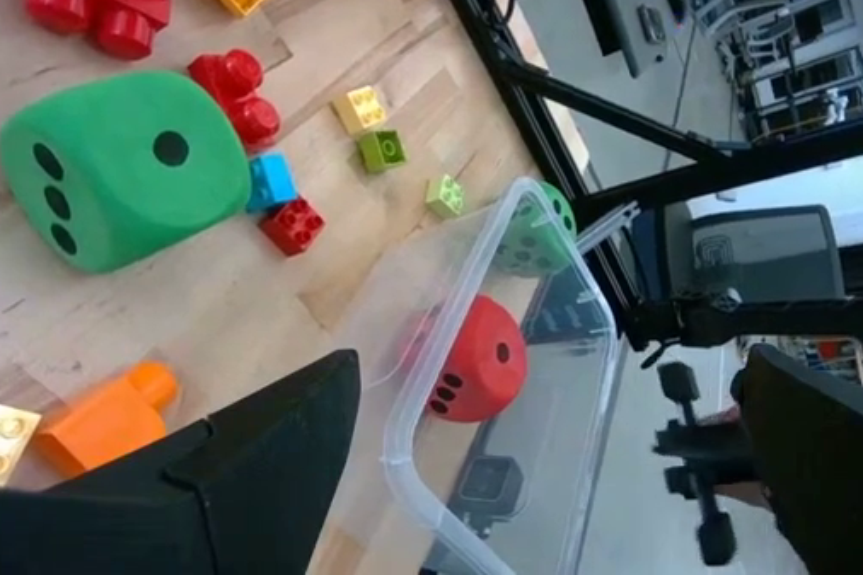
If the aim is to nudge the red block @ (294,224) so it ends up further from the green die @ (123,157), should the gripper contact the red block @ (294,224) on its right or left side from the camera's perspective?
left

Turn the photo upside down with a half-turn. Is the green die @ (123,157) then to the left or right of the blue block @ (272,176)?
right

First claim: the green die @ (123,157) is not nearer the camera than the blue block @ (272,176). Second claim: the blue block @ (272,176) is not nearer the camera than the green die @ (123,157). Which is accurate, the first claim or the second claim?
the second claim

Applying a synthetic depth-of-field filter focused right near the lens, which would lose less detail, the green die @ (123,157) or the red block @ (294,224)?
the green die

